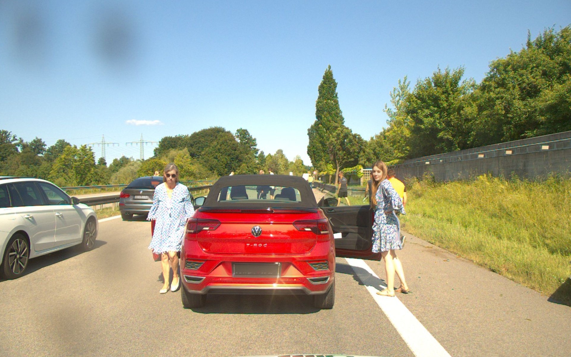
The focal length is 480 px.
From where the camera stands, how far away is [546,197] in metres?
13.0

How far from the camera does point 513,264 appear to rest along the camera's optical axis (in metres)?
8.06

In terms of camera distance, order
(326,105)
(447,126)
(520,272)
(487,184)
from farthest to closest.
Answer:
(326,105), (447,126), (487,184), (520,272)

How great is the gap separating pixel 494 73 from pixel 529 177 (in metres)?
6.24

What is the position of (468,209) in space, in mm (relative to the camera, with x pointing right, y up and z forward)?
(6526, -1067, 17143)

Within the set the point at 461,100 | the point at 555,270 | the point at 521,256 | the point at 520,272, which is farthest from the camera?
the point at 461,100

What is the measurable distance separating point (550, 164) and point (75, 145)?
216 ft

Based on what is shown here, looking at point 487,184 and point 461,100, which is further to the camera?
point 461,100

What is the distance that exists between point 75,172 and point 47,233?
65987 millimetres

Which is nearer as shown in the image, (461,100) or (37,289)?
(37,289)

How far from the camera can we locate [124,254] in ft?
31.5

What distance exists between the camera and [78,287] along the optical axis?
676 cm

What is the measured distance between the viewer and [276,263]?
506 cm

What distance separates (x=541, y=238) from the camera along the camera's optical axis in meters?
11.4

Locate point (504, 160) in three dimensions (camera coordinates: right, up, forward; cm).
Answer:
(859, 67, 1883)

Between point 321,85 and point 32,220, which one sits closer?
point 32,220

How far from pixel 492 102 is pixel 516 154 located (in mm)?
2945

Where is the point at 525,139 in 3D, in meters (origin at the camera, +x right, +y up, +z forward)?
(8.58, 1.31, 17.16)

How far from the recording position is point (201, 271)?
5.05 metres

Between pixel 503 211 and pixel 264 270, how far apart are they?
12174 mm

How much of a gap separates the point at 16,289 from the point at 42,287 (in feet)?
1.08

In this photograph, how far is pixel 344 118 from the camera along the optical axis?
63680 mm

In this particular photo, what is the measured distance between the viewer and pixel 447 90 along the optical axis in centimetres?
2801
